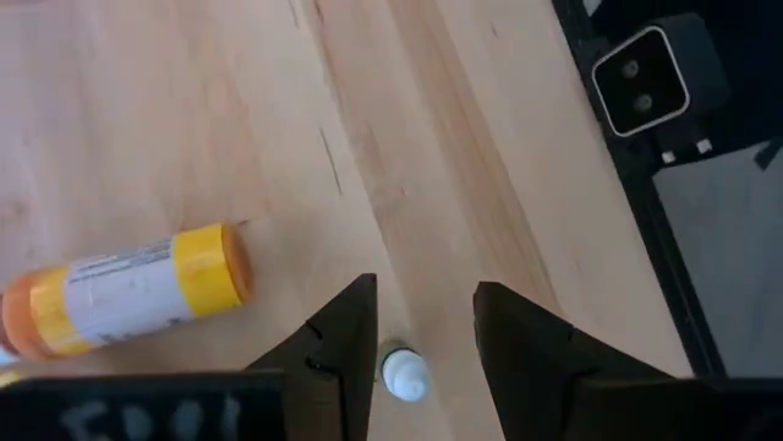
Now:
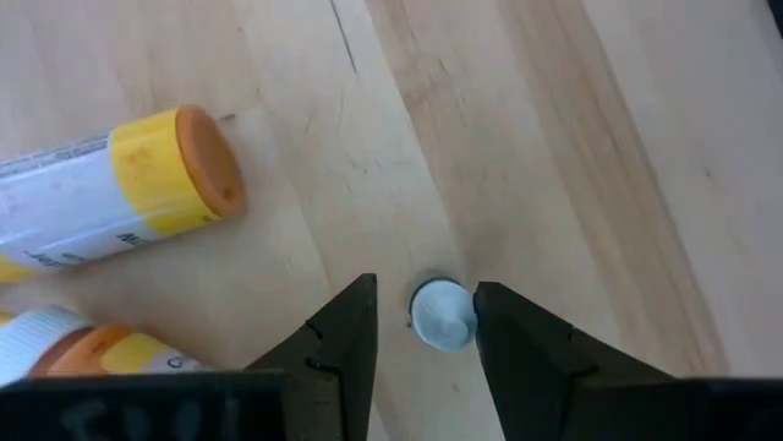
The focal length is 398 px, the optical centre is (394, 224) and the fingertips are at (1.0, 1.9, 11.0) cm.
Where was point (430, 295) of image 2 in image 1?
[398, 363]
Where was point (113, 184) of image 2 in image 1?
[173, 280]
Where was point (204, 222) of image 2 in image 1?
[232, 308]
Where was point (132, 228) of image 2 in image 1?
[181, 313]
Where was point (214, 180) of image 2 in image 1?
[242, 275]
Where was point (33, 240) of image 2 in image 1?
[108, 324]
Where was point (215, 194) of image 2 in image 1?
[242, 286]
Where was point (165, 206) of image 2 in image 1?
[208, 296]
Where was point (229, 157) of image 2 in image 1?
[245, 254]
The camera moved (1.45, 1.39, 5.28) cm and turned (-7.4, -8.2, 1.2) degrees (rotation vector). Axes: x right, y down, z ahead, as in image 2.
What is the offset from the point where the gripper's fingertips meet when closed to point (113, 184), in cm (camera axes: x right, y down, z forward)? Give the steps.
Same point in image 1: (173, 280)
Lens distortion: small
Corrected for the turn = (173, 280) rotated by (7.4, 8.2, -1.2) degrees = (245, 230)
Parallax in x = 245 - 113 = 132 px
Pixels from centre = 245 - 394 = -149 px
Depth = (focal length · move right - pixels from centre · move ahead) / parallax = (398 · 1.45 - (-149) · 5.28) / 132 = (577.1 - (-786.72)) / 132 = 1363.82 / 132 = 10.3 cm
Right of the camera = (x - centre x) · depth / focal length = (113 - 394) · 10.3 / 398 = -7.3 cm
Down from the camera = (y - centre y) · depth / focal length = (184 - 224) · 10.3 / 398 = -1.0 cm
From the fingertips = (right, down, depth) - fingertips = (-7.3, -1.0, 10.3) - (1.0, 1.9, 11.0) = (-8.3, -2.9, -0.7) cm
Would the fingertips close on that exact spot? no
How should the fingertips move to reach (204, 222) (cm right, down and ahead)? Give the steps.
Same point in image 1: (232, 308)
Lens distortion: small
Corrected for the turn = (232, 308) rotated by (7.4, 8.2, -1.2) degrees = (299, 255)
Parallax in x = 299 - 204 = 95 px
Pixels from centre = 299 - 394 = -95 px
Depth = (focal length · move right - pixels from centre · move ahead) / parallax = (398 · 1.45 - (-95) · 5.28) / 95 = (577.1 - (-501.6)) / 95 = 1078.7 / 95 = 11.4 cm
Right of the camera = (x - centre x) · depth / focal length = (204 - 394) · 11.4 / 398 = -5.4 cm
Down from the camera = (y - centre y) · depth / focal length = (222 - 224) · 11.4 / 398 = -0.1 cm
From the fingertips = (right, down, depth) - fingertips = (-5.4, -0.1, 11.4) - (1.0, 1.9, 11.0) = (-6.4, -2.0, 0.4) cm
Would the fingertips close on that exact spot? no
